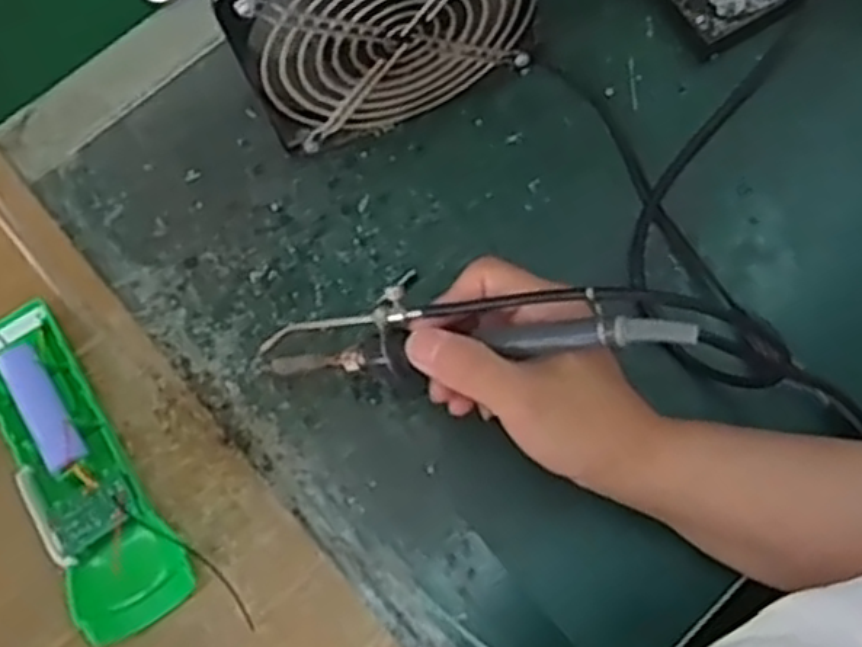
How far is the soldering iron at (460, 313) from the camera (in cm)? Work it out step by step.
Edges: (262, 369), (699, 324)
Actual size across the view ~ 19.0 cm
Size in the image = sqrt((699 - 262)**2 + (369 - 324)**2) = 439 px
Focal length ~ 980 px
Distance = focal length * actual size / size in the image = 980 * 19.0 / 439 = 42.4 cm
